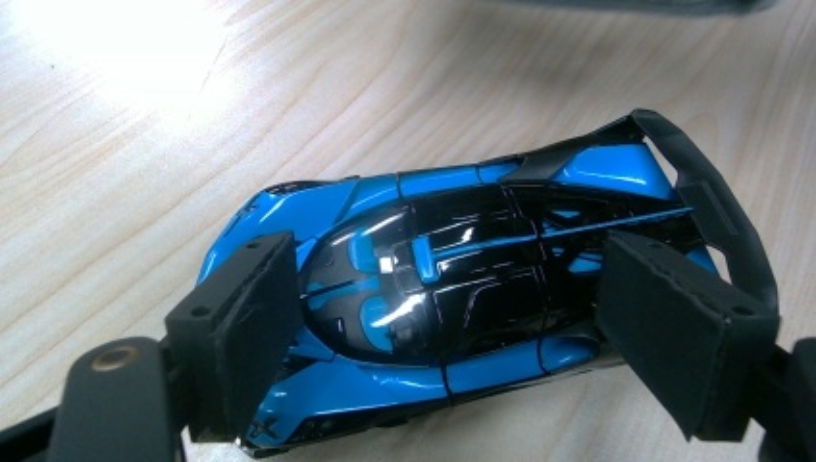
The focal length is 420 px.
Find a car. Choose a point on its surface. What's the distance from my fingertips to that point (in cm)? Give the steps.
Where the fingertips would meet: at (443, 258), depth ≈ 11.4 cm
Car: at (449, 256), depth ≈ 9.9 cm
Ahead = object depth - fingertip depth = 9.9 - 11.4 = -1.5 cm
Right of the fingertips ≈ 0.0 cm
Down from the fingertips ≈ -0.1 cm
Distance = √(ahead² + right² + down²) = √((-1.5)² + 0.0² + (-0.1)²) = 1.5 cm
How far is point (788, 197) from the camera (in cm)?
15.8
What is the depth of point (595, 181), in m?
0.121
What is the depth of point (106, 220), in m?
0.134
